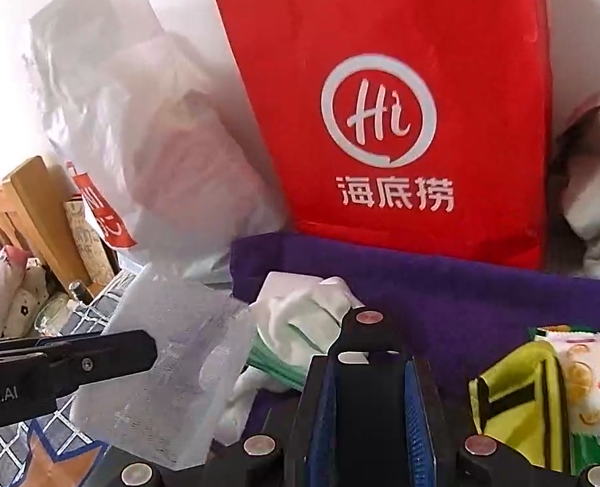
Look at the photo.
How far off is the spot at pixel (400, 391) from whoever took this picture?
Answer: 11.1 cm
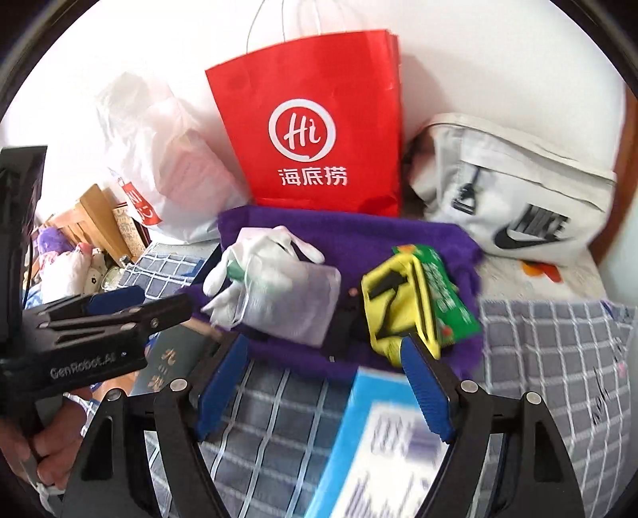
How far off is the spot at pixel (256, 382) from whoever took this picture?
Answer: 23.2 cm
